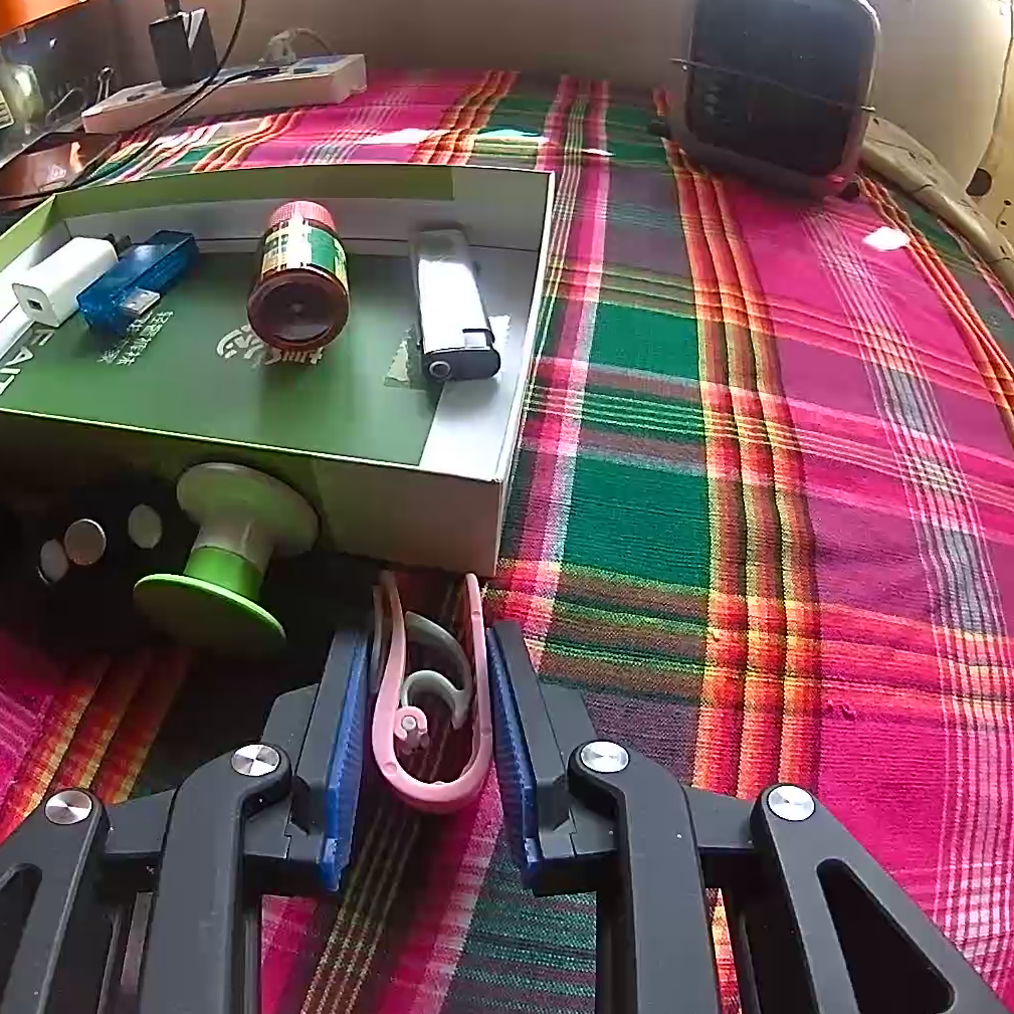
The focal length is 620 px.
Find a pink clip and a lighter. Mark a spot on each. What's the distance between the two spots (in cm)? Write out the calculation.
Pink clip: pixel (430, 722), depth ~ 11.3 cm
Lighter: pixel (450, 307), depth ~ 18.8 cm
Gap across the image ~ 10.2 cm
Depth gap = 18.8 - 11.3 = 7.5 cm
Total distance = sqrt(gap across the image**2 + depth gap**2) = sqrt(10.2**2 + 7.5**2) = 12.7 cm
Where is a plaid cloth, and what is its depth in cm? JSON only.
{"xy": [827, 516], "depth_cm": 14.4}
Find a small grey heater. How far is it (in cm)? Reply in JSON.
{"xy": [782, 73], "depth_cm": 23.1}
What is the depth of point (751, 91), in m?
0.248
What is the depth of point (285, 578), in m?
0.144
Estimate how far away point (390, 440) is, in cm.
16.9
